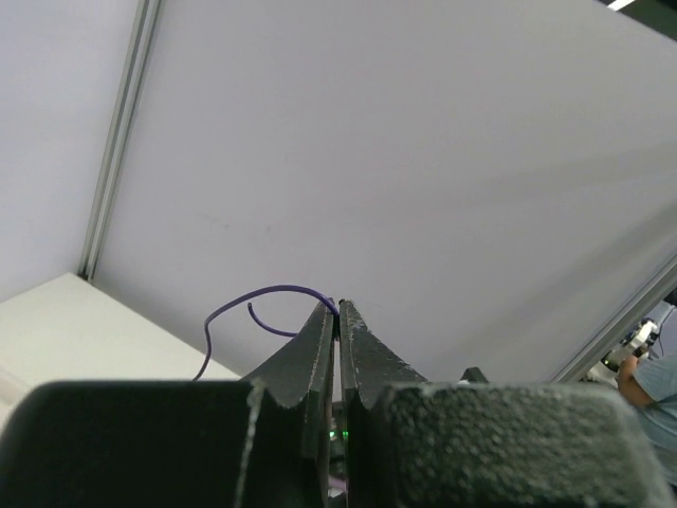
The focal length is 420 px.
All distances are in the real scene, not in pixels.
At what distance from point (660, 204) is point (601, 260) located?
0.122 meters

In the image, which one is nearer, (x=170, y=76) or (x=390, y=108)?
(x=390, y=108)

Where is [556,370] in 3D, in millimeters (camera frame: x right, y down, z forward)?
(423, 216, 807)

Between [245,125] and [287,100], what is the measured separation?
9.9 cm

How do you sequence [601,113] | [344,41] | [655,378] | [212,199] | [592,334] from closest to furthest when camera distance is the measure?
[601,113] < [344,41] < [592,334] < [212,199] < [655,378]

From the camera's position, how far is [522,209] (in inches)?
28.09

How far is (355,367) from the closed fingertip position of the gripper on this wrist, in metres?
0.063

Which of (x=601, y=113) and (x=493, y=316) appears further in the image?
(x=493, y=316)

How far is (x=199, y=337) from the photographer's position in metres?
1.006

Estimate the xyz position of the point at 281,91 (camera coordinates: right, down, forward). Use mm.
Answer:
(-108, -307, 752)

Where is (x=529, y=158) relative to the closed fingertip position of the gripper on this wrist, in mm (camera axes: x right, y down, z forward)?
(313, -186, 532)

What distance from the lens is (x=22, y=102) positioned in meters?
0.638

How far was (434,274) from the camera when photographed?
799 mm

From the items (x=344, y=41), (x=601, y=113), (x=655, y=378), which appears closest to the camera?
(x=601, y=113)

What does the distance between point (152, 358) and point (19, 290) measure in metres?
0.303

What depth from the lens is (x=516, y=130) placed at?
26.41 inches

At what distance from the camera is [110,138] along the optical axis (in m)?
0.856

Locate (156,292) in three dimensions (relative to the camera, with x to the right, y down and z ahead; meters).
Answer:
(-0.446, 0.077, 0.994)

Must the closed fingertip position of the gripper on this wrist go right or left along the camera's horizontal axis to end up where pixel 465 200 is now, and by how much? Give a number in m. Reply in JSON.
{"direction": "right", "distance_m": 0.223}

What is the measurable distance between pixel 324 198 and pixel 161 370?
0.497 meters

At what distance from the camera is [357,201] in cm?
78.8

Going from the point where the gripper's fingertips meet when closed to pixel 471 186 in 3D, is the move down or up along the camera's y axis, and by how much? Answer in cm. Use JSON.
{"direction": "up", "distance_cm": 14.6}

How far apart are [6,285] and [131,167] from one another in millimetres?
335

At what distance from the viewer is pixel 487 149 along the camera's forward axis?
694 millimetres

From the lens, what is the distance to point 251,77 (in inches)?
29.82

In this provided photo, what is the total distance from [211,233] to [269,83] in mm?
339

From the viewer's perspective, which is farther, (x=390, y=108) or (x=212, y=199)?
(x=212, y=199)
